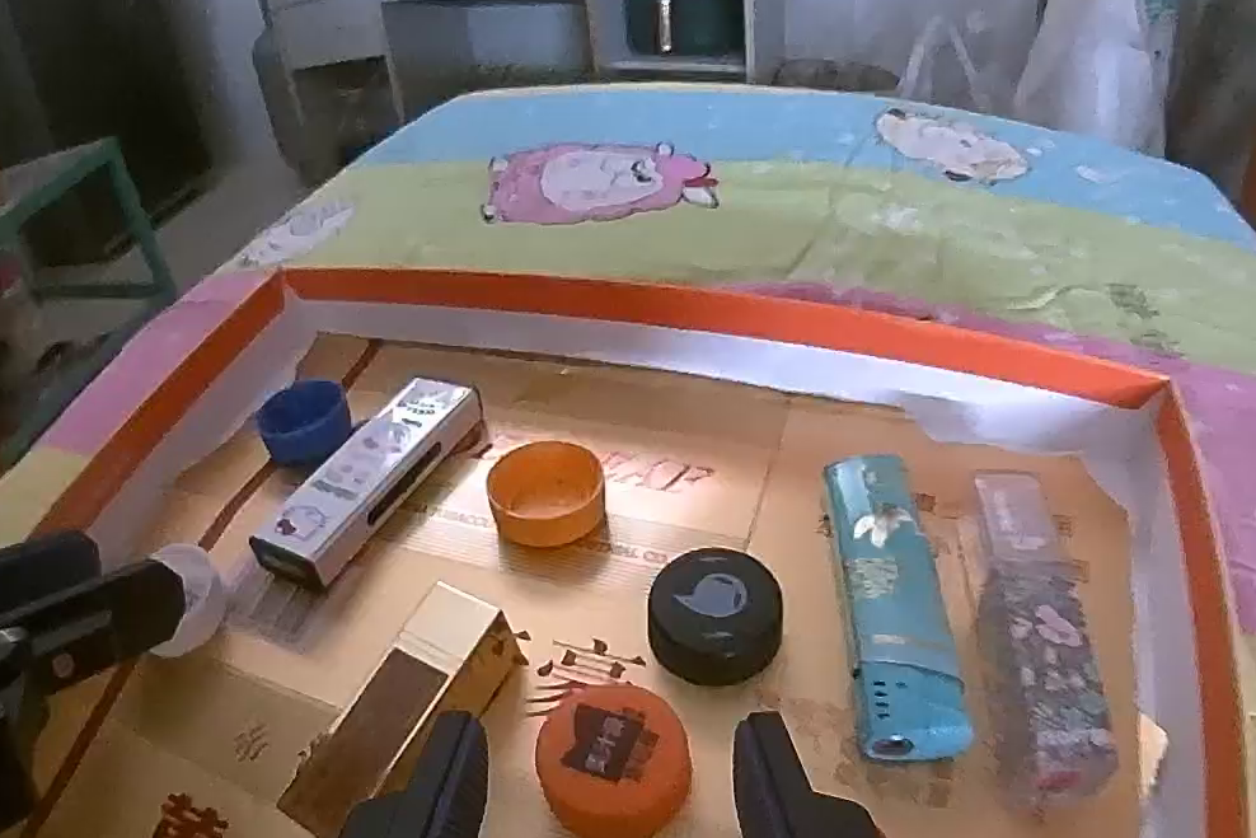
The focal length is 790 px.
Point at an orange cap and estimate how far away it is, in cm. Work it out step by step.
Pixel: (613, 745)
Opposite edges: (535, 764), (689, 764)
Span in pixels = 689 - 535 = 154 px
Real span ≈ 2.9 cm
Distance from the camera = focal length × real span / span in pixels = 790 × 2.9 / 154 = 14.9 cm
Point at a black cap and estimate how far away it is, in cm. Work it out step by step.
Pixel: (711, 613)
Opposite edges: (715, 548), (715, 686)
Span in pixels = 686 - 548 = 138 px
Real span ≈ 3.0 cm
Distance from the camera = focal length × real span / span in pixels = 790 × 3.0 / 138 = 17.2 cm
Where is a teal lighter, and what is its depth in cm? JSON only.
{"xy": [895, 625], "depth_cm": 15.8}
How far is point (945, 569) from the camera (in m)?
0.180
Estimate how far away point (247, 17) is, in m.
1.965
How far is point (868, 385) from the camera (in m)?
0.217
